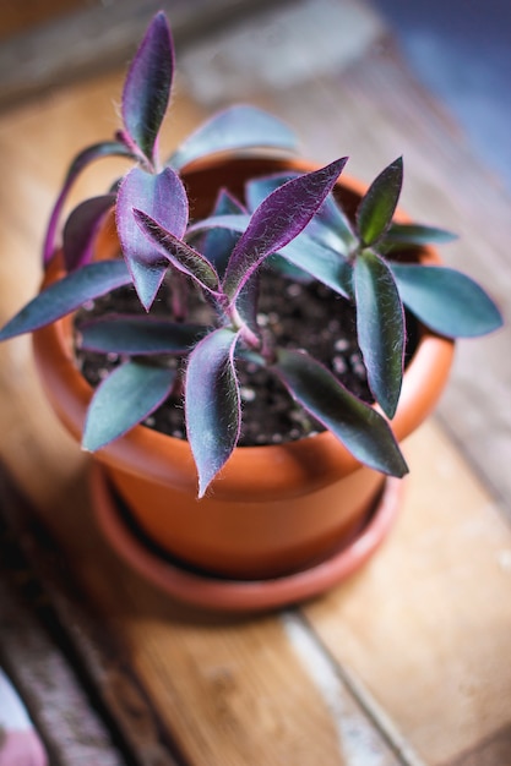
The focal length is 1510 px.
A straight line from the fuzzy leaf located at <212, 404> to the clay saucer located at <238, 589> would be 158 mm long.
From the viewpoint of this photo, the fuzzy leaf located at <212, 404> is 516 mm away.
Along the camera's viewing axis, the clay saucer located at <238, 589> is 651 mm out.
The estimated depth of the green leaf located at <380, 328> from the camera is 531 mm.
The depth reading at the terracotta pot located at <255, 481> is 553 mm.
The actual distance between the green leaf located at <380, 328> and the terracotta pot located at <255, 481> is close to 74 mm.
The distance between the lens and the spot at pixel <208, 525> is 608 mm.
